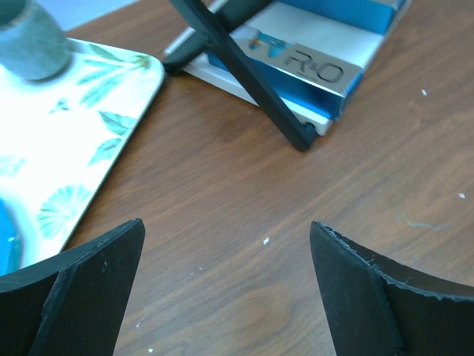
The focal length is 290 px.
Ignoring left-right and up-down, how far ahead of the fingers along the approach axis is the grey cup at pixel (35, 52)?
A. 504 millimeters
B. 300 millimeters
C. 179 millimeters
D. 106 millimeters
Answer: B
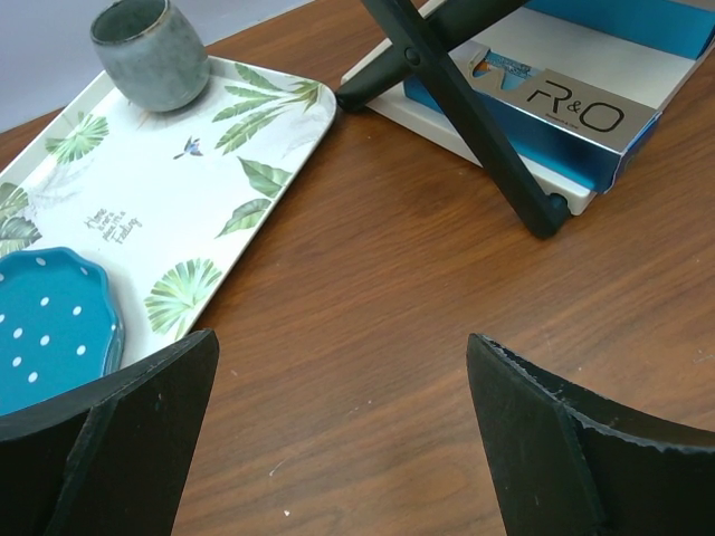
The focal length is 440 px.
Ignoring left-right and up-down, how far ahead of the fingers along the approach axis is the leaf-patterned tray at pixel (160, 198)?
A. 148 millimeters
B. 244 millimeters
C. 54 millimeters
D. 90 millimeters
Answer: B
